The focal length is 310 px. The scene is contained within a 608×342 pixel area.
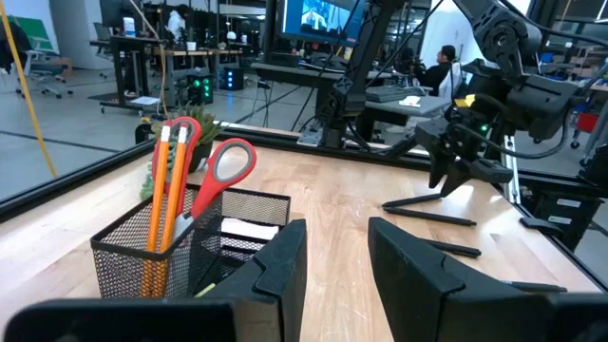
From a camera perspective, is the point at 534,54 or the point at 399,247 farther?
the point at 534,54

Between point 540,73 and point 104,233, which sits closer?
point 104,233

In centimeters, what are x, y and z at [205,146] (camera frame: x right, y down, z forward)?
(-17.6, -4.8, 53.8)

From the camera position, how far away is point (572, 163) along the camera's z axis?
340.8 cm

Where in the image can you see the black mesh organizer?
[185,249]

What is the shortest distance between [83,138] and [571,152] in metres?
5.596

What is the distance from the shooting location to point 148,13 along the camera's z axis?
3.768 m

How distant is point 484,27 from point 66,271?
0.577 meters

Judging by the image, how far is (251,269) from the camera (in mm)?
69

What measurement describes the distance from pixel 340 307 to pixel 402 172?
431mm

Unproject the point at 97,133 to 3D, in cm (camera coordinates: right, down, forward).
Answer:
(-223.5, -43.8, 326.2)

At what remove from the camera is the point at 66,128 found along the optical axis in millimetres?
3287

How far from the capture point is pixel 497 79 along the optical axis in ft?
1.408

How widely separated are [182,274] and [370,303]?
18.3cm

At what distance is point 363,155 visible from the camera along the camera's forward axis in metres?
0.708

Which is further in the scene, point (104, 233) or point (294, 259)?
point (104, 233)

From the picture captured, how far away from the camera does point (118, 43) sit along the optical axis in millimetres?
3751

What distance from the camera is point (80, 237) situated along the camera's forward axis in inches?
13.95
